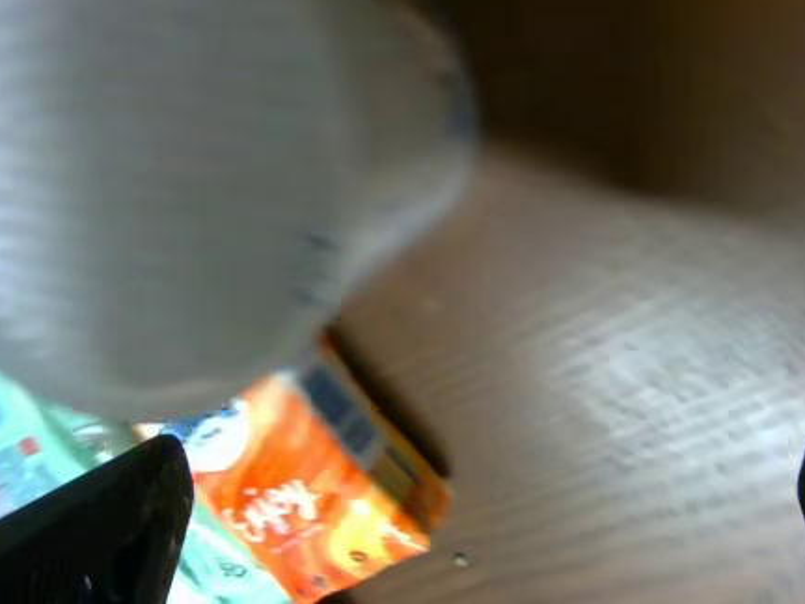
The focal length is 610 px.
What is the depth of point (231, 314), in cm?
8.6
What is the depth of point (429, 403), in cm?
17.4
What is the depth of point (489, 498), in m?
0.179
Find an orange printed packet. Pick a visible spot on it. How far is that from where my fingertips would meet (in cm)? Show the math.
Where the fingertips would meet: pixel (483, 488), depth ≈ 9.5 cm
Orange printed packet: pixel (317, 483), depth ≈ 15.3 cm
Ahead = object depth - fingertip depth = 15.3 - 9.5 = 5.8 cm
Right of the fingertips ≈ -4.2 cm
Down from the fingertips ≈ 2.0 cm
Straight-line distance = √(ahead² + right² + down²) = √(5.8² + (-4.2)² + 2.0²) = 7.4 cm
